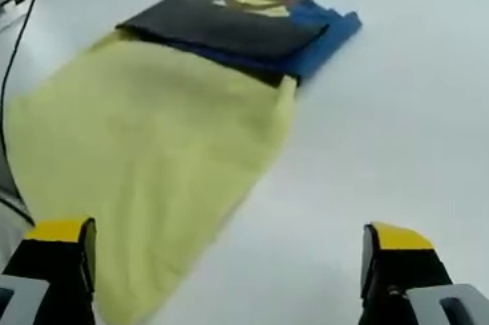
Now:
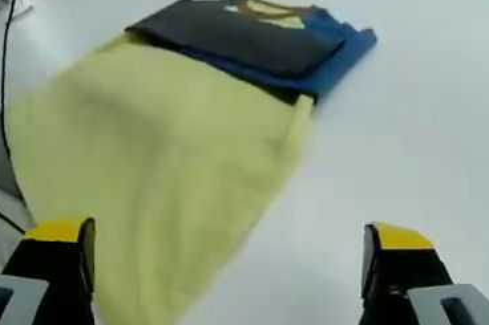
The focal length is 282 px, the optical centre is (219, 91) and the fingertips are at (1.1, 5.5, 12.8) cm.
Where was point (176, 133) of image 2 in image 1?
[163, 122]
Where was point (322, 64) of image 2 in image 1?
[306, 47]
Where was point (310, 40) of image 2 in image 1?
[295, 26]
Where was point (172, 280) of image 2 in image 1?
[160, 261]
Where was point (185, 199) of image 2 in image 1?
[172, 183]
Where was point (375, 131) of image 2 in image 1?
[360, 111]
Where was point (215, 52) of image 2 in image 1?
[202, 43]
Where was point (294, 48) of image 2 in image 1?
[278, 34]
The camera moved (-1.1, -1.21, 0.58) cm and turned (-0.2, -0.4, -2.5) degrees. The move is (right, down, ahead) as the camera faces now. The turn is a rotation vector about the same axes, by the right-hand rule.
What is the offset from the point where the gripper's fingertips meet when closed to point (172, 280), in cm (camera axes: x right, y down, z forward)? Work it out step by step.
Match in image 1: (160, 261)
Lens distortion: too large to triangulate
Depth by eye: about 13.8 cm
Right of the camera: about -2.8 cm
Down from the camera: about 11.2 cm
Offset = (right, down, depth) - fingertips = (-2.8, 11.2, 13.8) - (1.1, 5.5, 12.8) = (-3.9, 5.7, 1.0) cm
Is that point where the fingertips would close? no
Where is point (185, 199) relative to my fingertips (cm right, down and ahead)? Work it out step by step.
Match in image 1: (172, 183)
Lens distortion: too large to triangulate
Depth by eye: about 18.4 cm
Right of the camera: about -2.3 cm
Down from the camera: about 7.5 cm
Offset = (right, down, depth) - fingertips = (-2.3, 7.5, 18.4) - (1.1, 5.5, 12.8) = (-3.4, 2.0, 5.6) cm
Is that point where the fingertips would close? no
